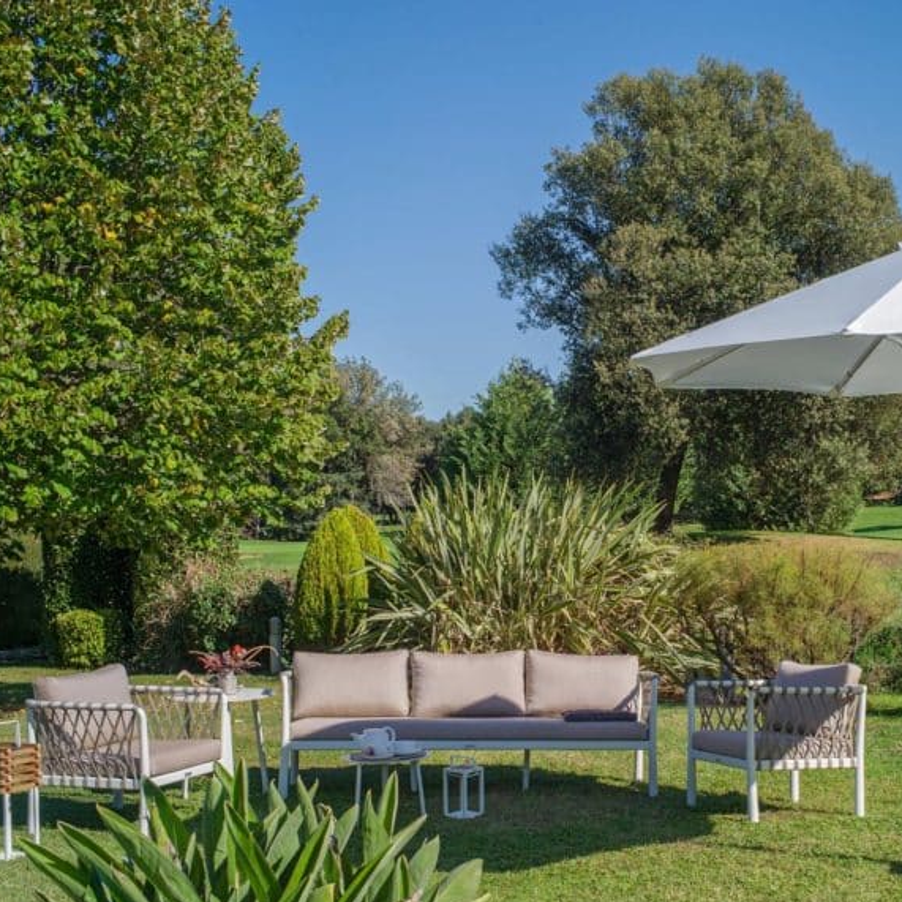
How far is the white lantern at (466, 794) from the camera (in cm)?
753.5
